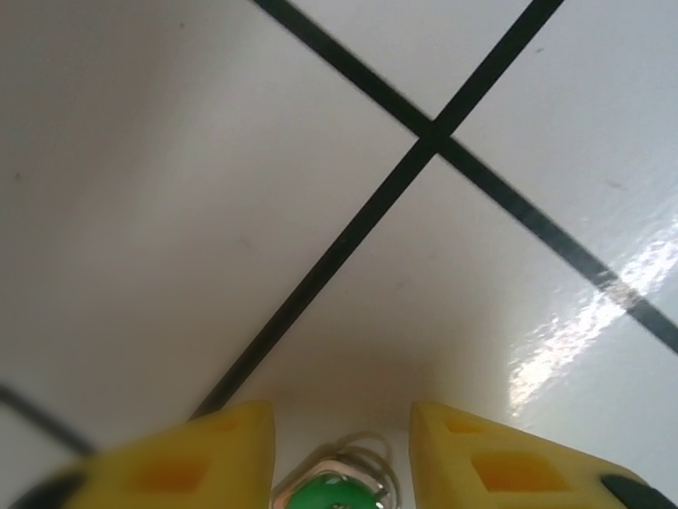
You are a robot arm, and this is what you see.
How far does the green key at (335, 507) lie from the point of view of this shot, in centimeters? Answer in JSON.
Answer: {"result_cm": 10.2}
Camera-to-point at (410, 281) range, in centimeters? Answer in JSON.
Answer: {"result_cm": 9.1}
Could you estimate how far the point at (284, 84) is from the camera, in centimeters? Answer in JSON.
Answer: {"result_cm": 8.3}
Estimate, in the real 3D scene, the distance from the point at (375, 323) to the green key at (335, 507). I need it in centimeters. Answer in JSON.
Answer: {"result_cm": 4.2}
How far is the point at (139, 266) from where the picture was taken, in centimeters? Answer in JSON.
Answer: {"result_cm": 9.5}
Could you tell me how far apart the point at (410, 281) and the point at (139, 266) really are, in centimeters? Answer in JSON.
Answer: {"result_cm": 5.3}
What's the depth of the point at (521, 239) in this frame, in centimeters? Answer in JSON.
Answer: {"result_cm": 8.7}
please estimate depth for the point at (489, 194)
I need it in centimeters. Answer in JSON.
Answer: {"result_cm": 8.5}
